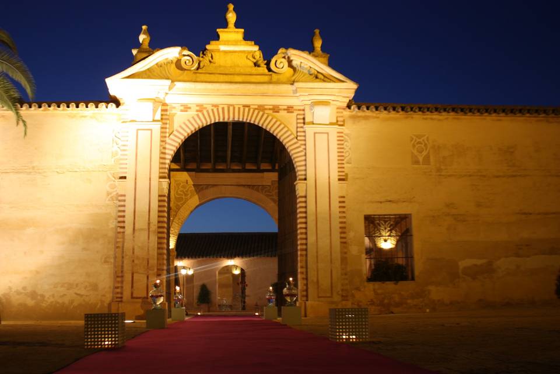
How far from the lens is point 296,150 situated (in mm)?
14562

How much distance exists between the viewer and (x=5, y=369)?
518 cm

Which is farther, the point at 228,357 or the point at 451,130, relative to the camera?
the point at 451,130

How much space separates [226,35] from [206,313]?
16556mm

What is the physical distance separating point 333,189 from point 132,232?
184 inches

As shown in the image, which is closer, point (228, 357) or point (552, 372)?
point (552, 372)

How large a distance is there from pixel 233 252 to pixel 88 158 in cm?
1847

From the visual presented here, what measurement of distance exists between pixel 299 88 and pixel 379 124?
7.17 feet

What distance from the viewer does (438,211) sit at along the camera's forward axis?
14.9m

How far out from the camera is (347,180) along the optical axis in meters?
14.7

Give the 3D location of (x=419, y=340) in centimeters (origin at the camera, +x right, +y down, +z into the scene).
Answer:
(170, 188, 753)

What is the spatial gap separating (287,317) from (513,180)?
7.22 metres

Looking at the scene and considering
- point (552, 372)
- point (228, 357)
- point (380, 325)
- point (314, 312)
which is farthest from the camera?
point (314, 312)

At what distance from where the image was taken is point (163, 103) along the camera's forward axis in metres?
14.4

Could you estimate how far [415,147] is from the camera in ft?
49.6

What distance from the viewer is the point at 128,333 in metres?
9.40

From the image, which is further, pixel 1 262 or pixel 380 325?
pixel 1 262

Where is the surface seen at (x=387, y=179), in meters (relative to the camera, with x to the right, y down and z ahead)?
(2.58, -0.18, 14.85)

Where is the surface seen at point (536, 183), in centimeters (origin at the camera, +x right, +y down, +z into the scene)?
(639, -8, 1537)

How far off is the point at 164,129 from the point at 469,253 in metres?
7.82

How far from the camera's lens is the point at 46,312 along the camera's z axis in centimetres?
1378

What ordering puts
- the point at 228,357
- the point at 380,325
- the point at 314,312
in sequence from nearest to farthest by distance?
1. the point at 228,357
2. the point at 380,325
3. the point at 314,312

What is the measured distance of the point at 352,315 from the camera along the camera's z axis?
7.57m
